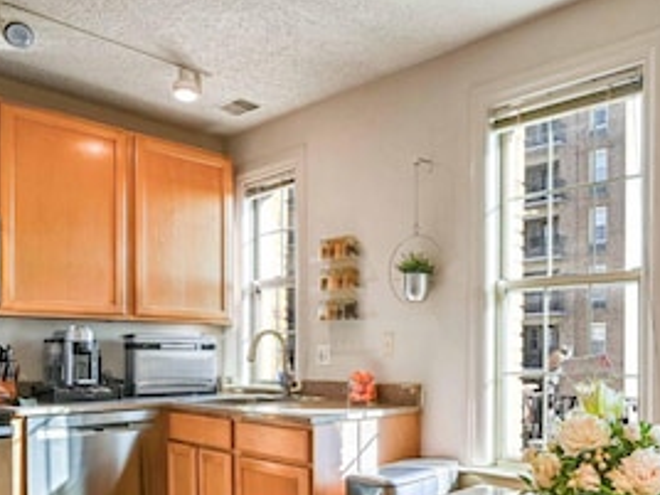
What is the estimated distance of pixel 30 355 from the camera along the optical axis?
13.3ft

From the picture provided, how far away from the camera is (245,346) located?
4.54 metres

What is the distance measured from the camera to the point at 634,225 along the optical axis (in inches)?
97.1

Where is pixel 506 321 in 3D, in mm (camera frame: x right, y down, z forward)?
(809, 338, 2932)

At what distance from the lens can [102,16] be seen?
333 cm

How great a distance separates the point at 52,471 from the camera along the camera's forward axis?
3.38m

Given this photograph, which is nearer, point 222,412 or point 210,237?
point 222,412

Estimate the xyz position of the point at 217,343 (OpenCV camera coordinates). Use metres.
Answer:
(-0.68, 0.66, 4.61)

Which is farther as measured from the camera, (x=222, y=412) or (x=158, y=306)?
(x=158, y=306)

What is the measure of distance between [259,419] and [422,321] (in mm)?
891

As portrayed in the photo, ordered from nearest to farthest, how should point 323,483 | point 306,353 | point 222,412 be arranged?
1. point 323,483
2. point 222,412
3. point 306,353

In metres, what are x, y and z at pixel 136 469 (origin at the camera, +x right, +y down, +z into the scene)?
(-0.97, 1.18, 3.68)

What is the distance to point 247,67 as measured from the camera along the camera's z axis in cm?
370

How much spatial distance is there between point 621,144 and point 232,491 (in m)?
2.38

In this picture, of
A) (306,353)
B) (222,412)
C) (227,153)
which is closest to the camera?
(222,412)

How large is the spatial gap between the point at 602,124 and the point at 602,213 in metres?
0.37

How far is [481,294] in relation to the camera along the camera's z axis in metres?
2.96

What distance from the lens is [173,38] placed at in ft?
11.4

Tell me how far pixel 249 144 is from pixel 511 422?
2625 mm

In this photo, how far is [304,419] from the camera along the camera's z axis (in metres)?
2.89

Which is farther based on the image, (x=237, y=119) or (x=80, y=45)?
(x=237, y=119)

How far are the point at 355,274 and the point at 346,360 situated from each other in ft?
1.58

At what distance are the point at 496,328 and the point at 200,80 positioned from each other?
207 centimetres
